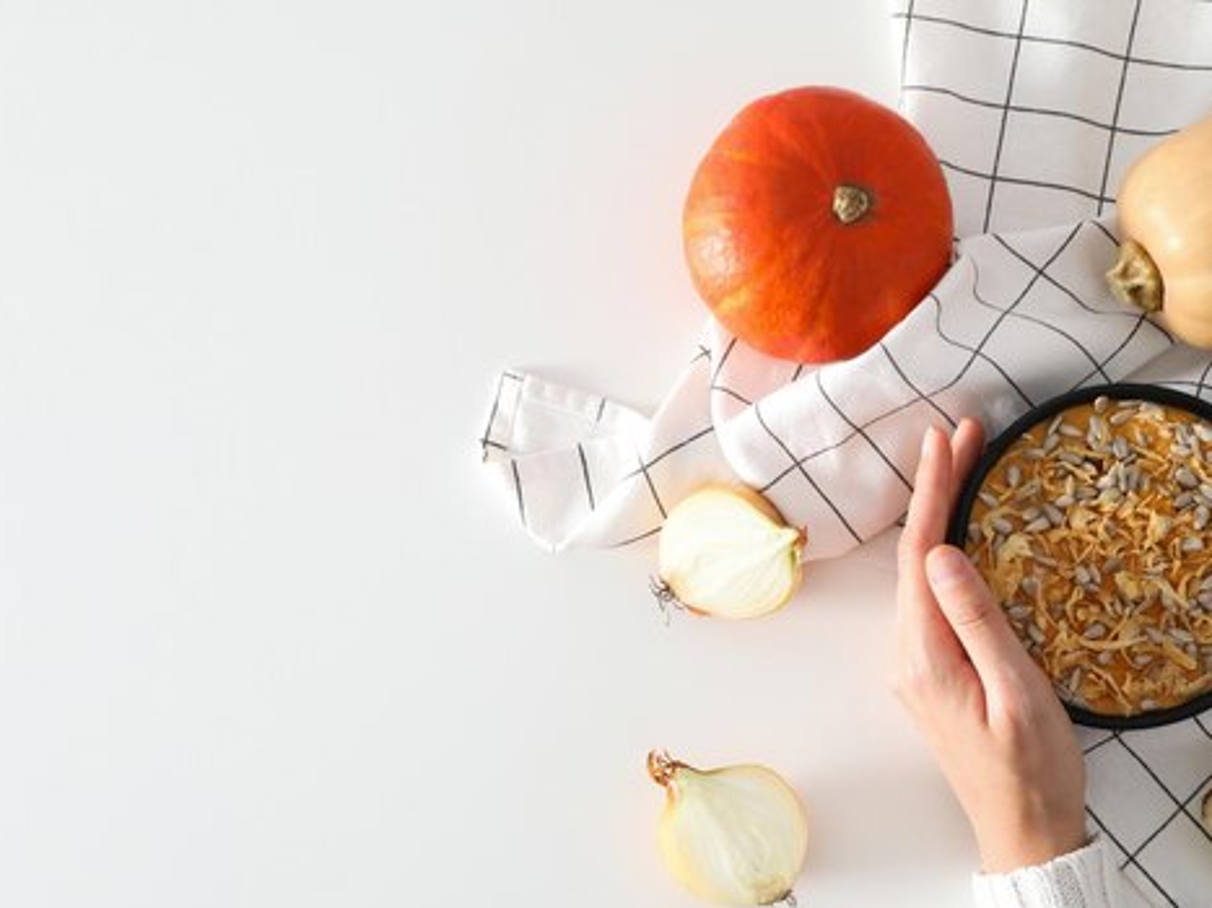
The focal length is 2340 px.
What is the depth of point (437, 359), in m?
0.961
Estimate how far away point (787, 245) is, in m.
0.882
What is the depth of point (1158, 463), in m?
0.899
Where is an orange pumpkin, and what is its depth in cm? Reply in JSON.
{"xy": [816, 224], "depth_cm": 88.1}
